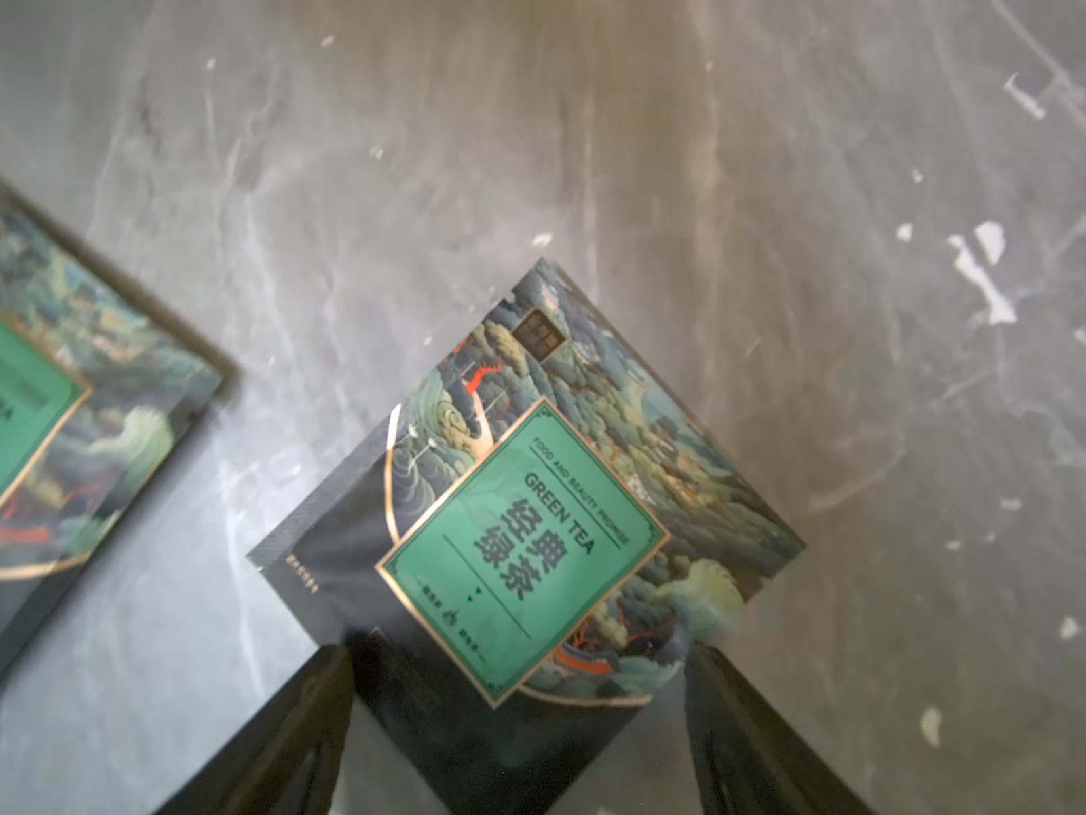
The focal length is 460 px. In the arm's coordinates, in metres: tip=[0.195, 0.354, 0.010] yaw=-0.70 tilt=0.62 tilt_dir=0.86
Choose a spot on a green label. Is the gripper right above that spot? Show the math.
Green label: at (531, 538)
Spot straight below the gripper: (514, 663)
Error right in the picture ~ 0.003 m
Error up in the picture ~ 0.024 m
Picture right, in the arm's axes = (cos(yaw), sin(yaw)) = (cos(-0.70), sin(-0.70)) = (0.765, -0.644)
Picture up, in the arm's axes = (-sin(yaw), cos(yaw)) = (0.644, 0.765)
Move = error right * picture right + error up * picture up = 0.003 * (0.765, -0.644) + 0.024 * (0.644, 0.765) = (0.018, 0.016) m
New position = tip + move = (0.195, 0.354) + (0.018, 0.016) = (0.213, 0.370) m
Length of the move = sqrt(0.018**2 + 0.016**2) = 0.024 m
Lined up (within 0.02 m)? 0.024 >= 0.02, so no
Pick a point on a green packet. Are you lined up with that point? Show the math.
Green packet: at (25, 397)
Spot straight below the gripper: (514, 663)
Error right in the picture ~ -0.109 m
Error up in the picture ~ 0.052 m
Picture right, in the arm's axes = (cos(yaw), sin(yaw)) = (cos(-0.70), sin(-0.70)) = (0.765, -0.644)
Picture up, in the arm's axes = (-sin(yaw), cos(yaw)) = (0.644, 0.765)
Move = error right * picture right + error up * picture up = -0.109 * (0.765, -0.644) + 0.052 * (0.644, 0.765) = (-0.050, 0.110) m
New position = tip + move = (0.195, 0.354) + (-0.050, 0.110) = (0.145, 0.464) m
Length of the move = sqrt((-0.050)**2 + 0.110**2) = 0.121 m
Lined up (within 0.02 m)? 0.121 >= 0.02, so no
